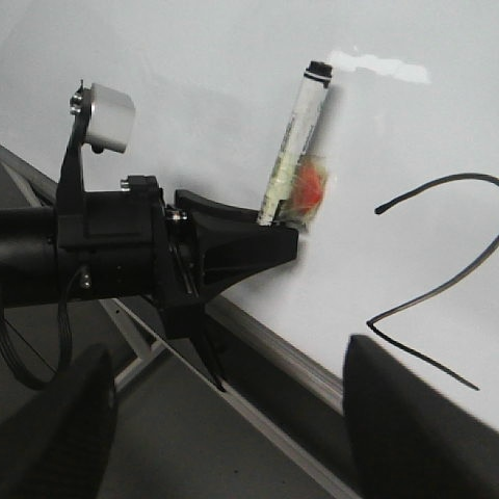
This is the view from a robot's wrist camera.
To get the tool pointing straight at the marker seen at (x=306, y=111), which way do I go and by how much? Tell me briefly.
=> Roughly 0.046 metres to the right and 0.037 metres up.
Looking at the image, how far left or right of the fingertips is the whiteboard seen at (x=443, y=87)? Tell me briefly.
=> 0.107 metres to the right, roughly.
How far must I push the gripper forward so the fingertips line up with the whiteboard seen at (x=443, y=87)? Tell me briefly.
=> 0.162 metres along the approach axis.
I'd like to know the vertical offset, gripper frame, from my fingers' line to the whiteboard seen at (x=443, y=87). Tell me briefly.
=> 0.052 metres up.
